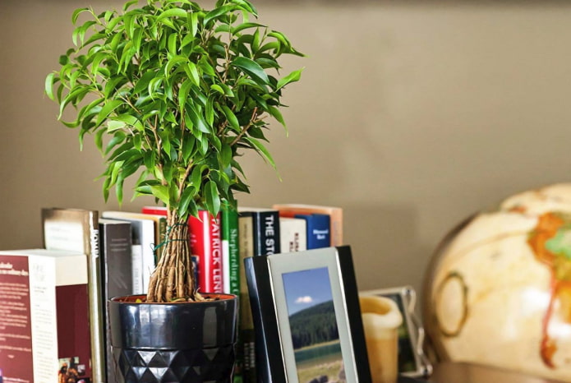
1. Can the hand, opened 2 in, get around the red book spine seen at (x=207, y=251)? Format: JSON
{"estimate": true}
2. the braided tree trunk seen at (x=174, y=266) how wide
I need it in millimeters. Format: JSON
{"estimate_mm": 41}
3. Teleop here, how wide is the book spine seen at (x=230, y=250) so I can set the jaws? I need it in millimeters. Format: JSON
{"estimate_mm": 20}
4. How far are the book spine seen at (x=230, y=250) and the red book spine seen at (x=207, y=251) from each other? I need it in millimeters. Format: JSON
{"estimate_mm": 30}
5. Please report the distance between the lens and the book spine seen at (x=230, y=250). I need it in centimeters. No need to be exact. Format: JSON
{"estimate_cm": 144}
